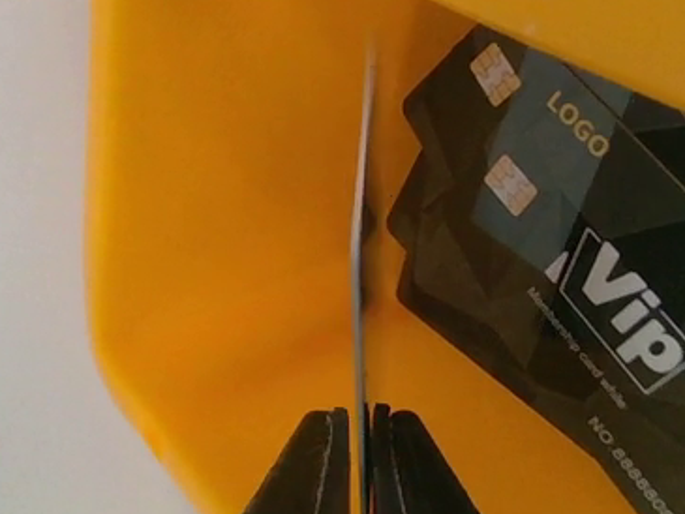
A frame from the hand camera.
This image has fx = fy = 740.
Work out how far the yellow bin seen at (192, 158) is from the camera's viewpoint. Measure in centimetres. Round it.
15
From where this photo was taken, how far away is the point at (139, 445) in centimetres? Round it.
23
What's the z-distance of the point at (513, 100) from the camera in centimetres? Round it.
15
